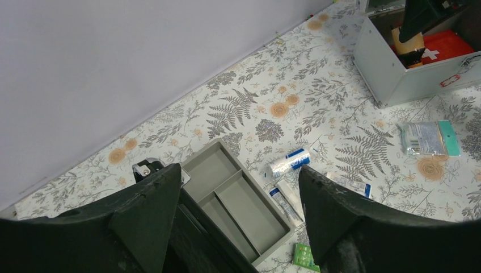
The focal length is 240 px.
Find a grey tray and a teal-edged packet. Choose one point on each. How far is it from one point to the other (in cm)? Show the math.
Grey tray: at (223, 187), depth ~ 47.7 cm
Teal-edged packet: at (428, 137), depth ~ 47.1 cm
Difference in the image plane ~ 41.3 cm
Depth difference = 47.7 - 47.1 = 0.6 cm
Distance = sqrt(difference in the image plane**2 + depth difference**2) = sqrt(41.3**2 + 0.6**2) = 41.3 cm
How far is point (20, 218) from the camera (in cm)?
51.8
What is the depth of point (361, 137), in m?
0.504
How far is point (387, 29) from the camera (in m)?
0.533
